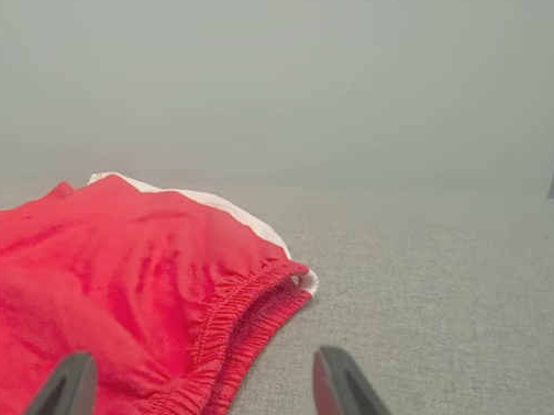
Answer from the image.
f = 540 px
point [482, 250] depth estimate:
37.6 cm.
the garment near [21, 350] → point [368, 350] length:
18.3 cm.
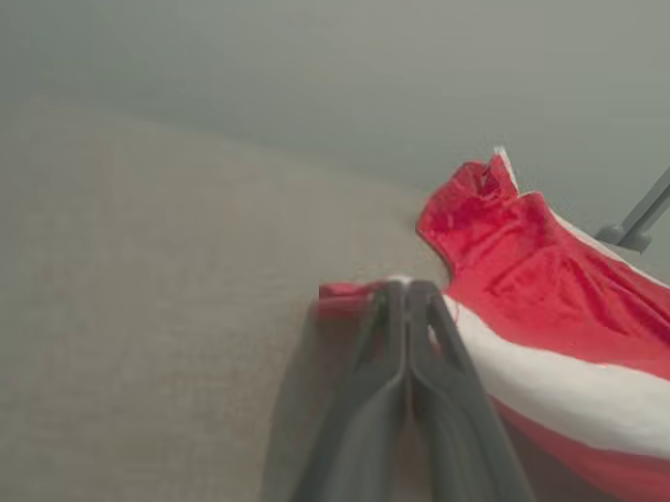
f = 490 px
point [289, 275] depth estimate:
24.0 cm.
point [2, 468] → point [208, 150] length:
19.0 cm.
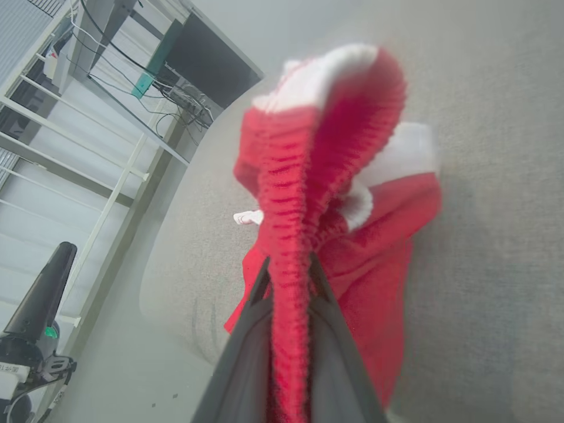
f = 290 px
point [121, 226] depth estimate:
217.7 cm.
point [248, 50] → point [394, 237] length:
93.9 cm.
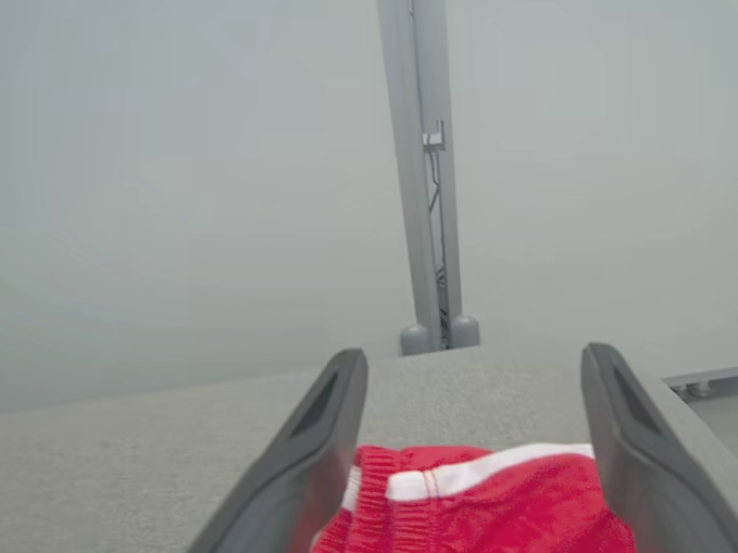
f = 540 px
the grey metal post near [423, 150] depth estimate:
65.2 cm.
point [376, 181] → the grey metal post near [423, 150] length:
6.8 cm.
